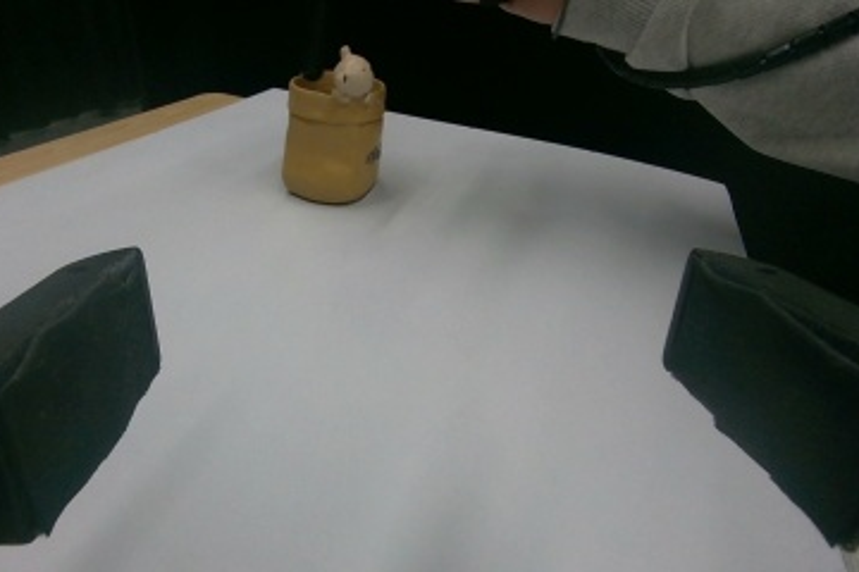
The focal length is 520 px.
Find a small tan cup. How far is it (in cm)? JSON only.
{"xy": [335, 129], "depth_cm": 35.8}
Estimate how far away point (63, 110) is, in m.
2.241
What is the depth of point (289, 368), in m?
0.244
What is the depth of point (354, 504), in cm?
18.8
